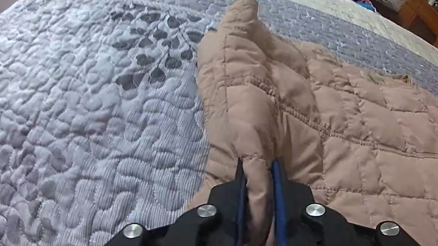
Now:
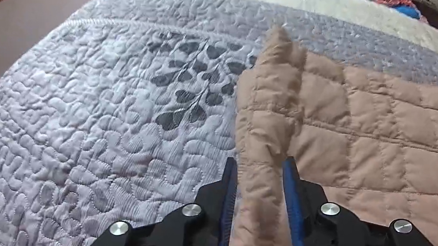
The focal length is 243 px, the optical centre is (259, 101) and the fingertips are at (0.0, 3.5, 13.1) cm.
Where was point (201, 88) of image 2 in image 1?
[160, 53]
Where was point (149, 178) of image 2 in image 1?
[108, 136]
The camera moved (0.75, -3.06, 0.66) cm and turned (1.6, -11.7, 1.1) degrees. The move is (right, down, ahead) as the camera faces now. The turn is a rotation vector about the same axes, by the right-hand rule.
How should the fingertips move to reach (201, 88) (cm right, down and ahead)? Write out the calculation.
Same point in image 1: (160, 53)
Lens distortion: too large to triangulate
Estimated depth ≈ 26.9 cm
Right of the camera ≈ -6.6 cm
Down from the camera ≈ -1.5 cm
From the fingertips = (right, down, depth) - fingertips = (-6.6, -1.5, 26.9) - (0.0, 3.5, 13.1) = (-6.6, -5.0, 13.8) cm
Between the fingers? no
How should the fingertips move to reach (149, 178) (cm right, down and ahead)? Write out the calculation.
Same point in image 1: (108, 136)
Lens distortion: too large to triangulate
Estimated depth ≈ 18.8 cm
Right of the camera ≈ -9.6 cm
Down from the camera ≈ 6.7 cm
From the fingertips = (right, down, depth) - fingertips = (-9.6, 6.7, 18.8) - (0.0, 3.5, 13.1) = (-9.6, 3.2, 5.7) cm
Between the fingers? no
